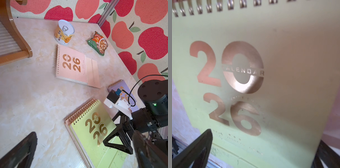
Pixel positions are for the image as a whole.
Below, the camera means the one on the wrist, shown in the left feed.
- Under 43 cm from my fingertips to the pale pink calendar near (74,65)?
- yes
